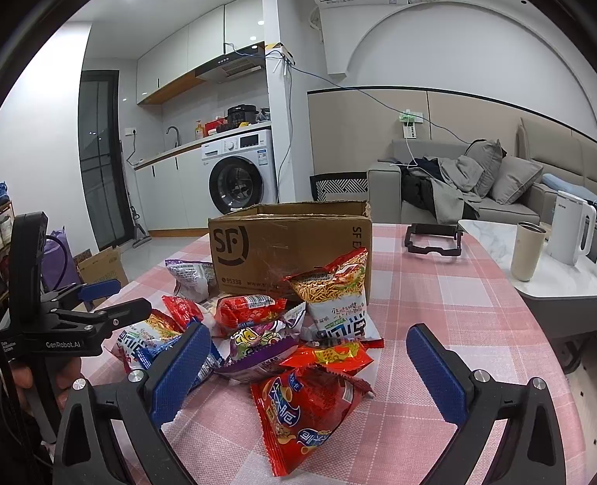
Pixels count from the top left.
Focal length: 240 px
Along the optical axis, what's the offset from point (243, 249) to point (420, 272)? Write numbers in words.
Two inches

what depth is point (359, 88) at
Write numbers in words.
Seventy-eight inches

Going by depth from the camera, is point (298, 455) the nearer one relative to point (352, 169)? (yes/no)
Yes

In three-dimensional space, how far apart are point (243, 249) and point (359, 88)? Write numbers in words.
Ninety-four inches

